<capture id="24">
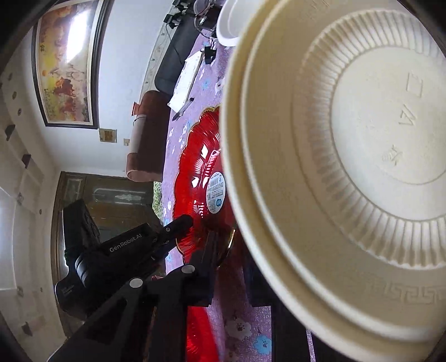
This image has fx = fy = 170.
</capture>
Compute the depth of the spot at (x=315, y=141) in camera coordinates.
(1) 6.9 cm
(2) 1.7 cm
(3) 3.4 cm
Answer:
1
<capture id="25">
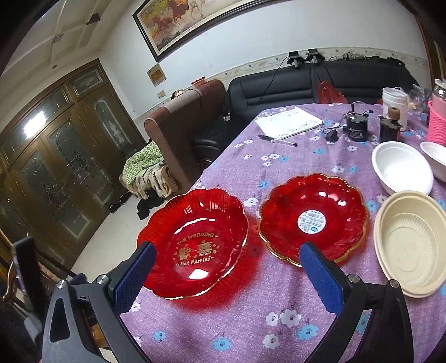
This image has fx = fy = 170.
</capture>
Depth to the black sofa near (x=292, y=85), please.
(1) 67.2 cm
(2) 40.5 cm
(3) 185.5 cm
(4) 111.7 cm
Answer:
4
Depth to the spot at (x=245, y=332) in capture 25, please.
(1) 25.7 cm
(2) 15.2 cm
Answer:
2
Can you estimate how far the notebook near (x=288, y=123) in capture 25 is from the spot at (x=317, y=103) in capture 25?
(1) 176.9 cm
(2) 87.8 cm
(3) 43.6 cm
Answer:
2
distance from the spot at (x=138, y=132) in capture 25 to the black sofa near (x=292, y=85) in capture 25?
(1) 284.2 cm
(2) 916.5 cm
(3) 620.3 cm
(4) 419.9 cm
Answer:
1
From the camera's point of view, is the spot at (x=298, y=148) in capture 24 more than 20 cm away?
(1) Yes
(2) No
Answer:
2
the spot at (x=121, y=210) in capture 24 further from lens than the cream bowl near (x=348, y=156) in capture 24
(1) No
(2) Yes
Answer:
2
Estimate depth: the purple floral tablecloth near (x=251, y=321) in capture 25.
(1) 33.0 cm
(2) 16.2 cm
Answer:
2
